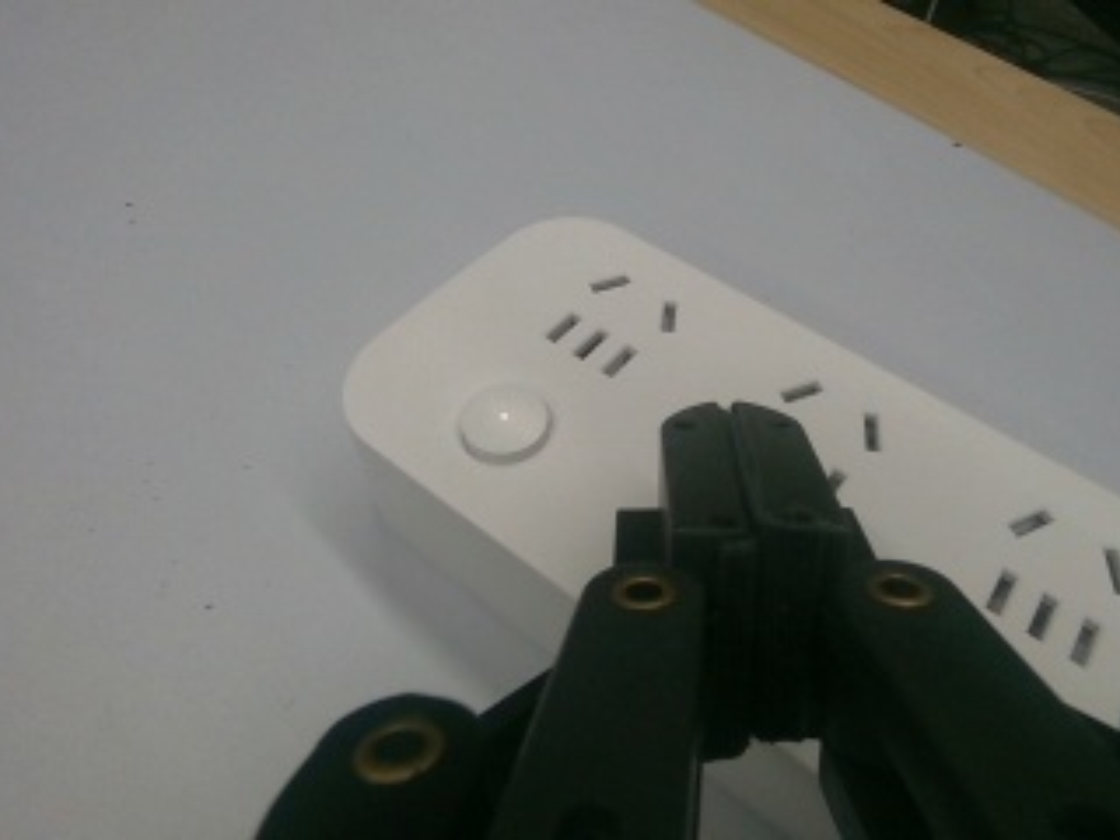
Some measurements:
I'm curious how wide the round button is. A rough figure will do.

15 millimeters

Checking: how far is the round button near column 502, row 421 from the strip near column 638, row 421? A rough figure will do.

22 millimeters

